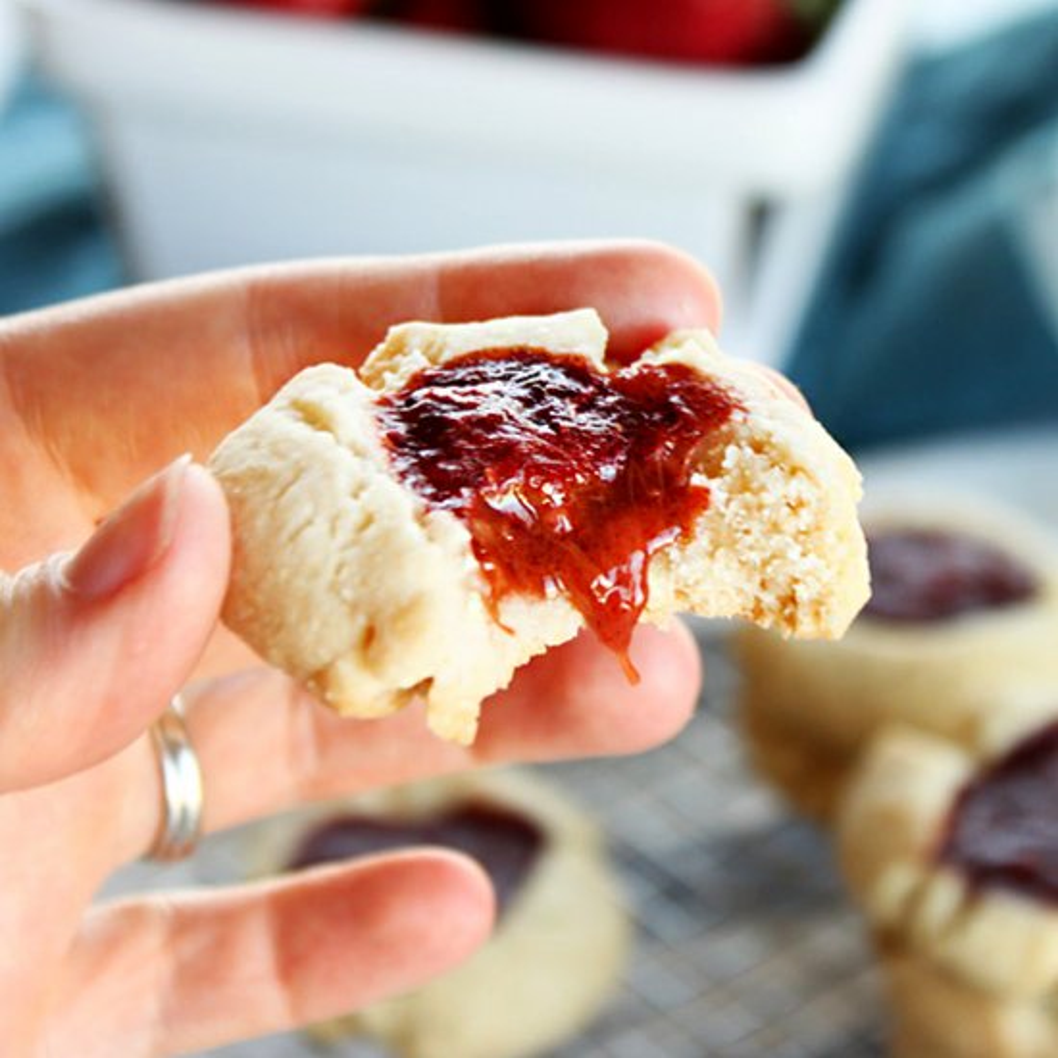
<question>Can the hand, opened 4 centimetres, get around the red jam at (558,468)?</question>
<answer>Yes.</answer>
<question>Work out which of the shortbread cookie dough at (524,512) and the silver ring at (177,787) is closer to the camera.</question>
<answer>The shortbread cookie dough.</answer>
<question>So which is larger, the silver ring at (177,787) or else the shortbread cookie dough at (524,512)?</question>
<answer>The shortbread cookie dough.</answer>
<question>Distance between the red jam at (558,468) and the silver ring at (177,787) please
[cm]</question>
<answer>8.3 centimetres.</answer>
